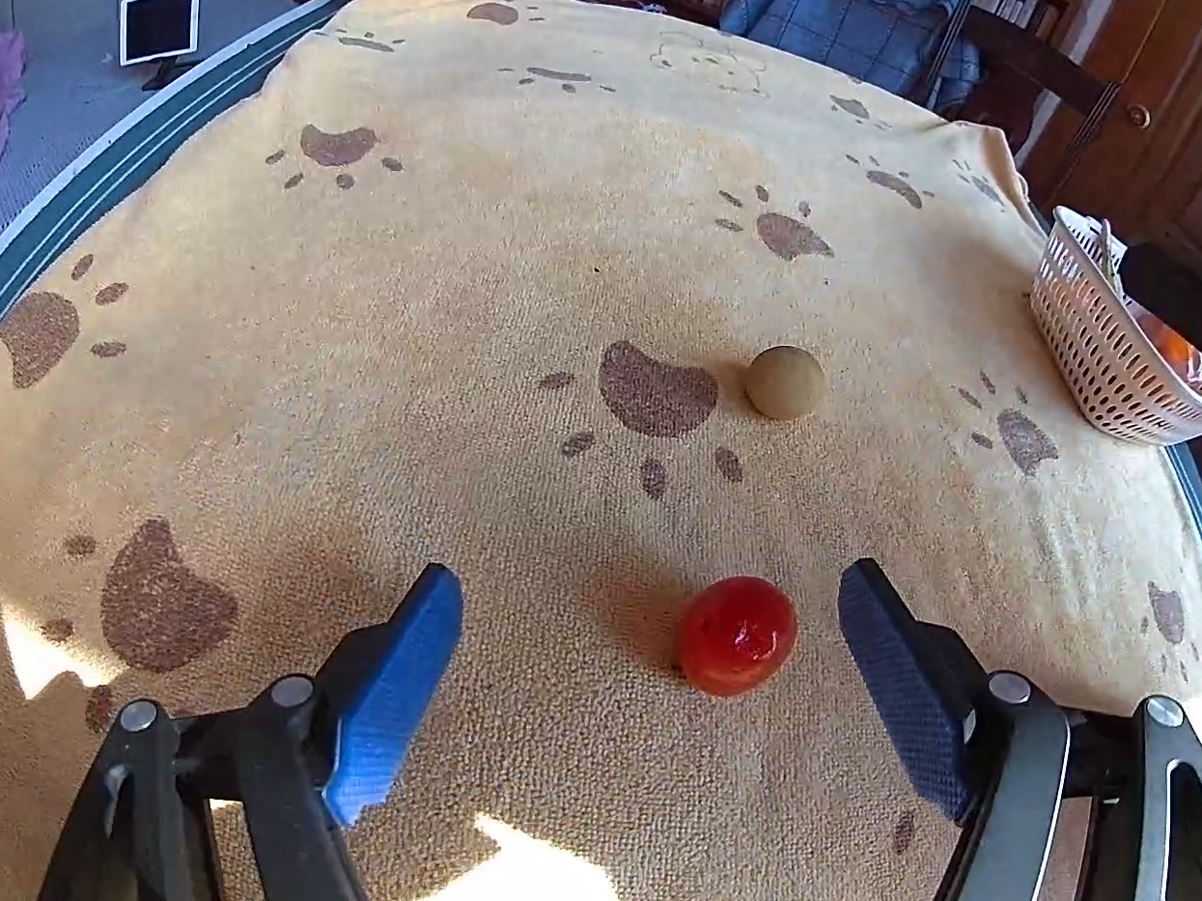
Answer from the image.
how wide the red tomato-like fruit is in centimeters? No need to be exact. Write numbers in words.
three centimetres
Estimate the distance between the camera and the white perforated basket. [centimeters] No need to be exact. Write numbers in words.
twenty-five centimetres
